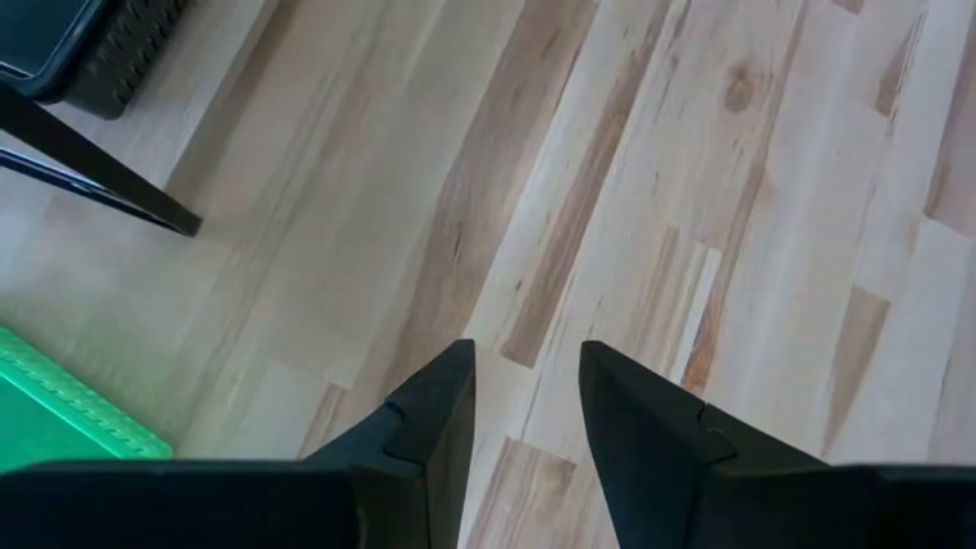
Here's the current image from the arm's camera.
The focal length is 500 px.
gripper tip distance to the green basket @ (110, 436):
200 mm
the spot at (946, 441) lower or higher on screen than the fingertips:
lower
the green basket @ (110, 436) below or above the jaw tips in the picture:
below
